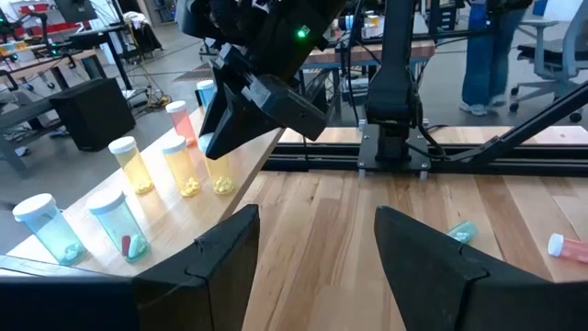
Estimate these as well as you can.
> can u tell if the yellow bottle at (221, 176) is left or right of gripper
Left
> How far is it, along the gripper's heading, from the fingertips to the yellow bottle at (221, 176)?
Approx. 6.9in
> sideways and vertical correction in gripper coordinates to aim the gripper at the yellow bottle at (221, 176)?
Left: 3.3in, down: 2.1in
